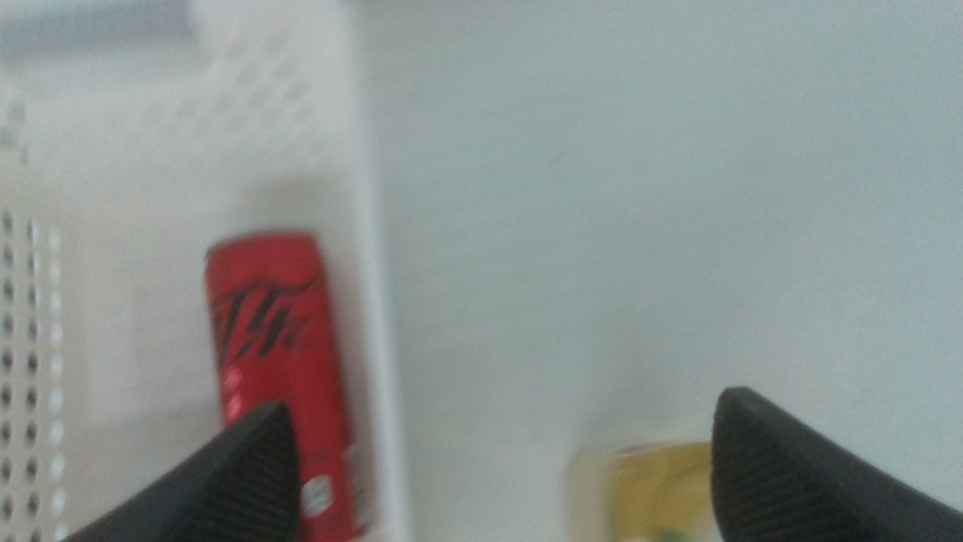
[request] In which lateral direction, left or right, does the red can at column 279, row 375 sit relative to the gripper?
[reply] left
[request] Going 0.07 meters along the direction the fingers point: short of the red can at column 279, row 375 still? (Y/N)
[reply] Y
